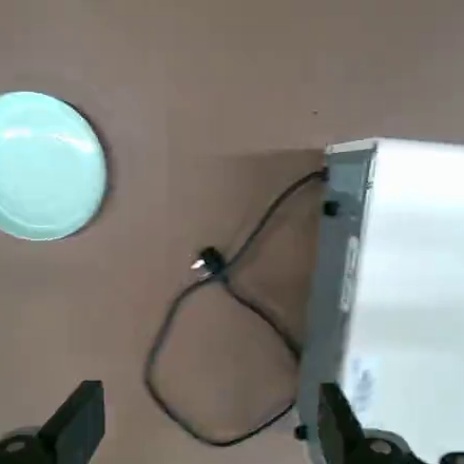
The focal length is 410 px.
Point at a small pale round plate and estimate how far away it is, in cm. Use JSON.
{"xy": [33, 168], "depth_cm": 52.7}
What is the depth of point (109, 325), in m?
0.58
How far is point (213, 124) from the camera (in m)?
0.52
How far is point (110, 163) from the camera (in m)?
0.53
